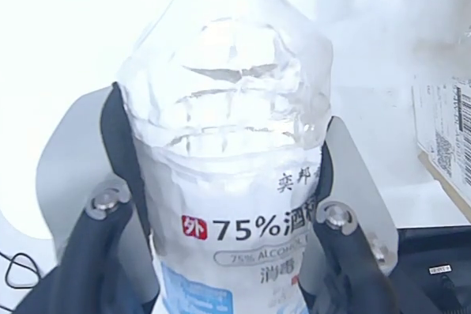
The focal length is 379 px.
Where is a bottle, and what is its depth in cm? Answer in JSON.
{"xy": [226, 59], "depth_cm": 9.2}
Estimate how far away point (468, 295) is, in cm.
74.2
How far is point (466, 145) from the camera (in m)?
0.211
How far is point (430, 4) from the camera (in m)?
0.237
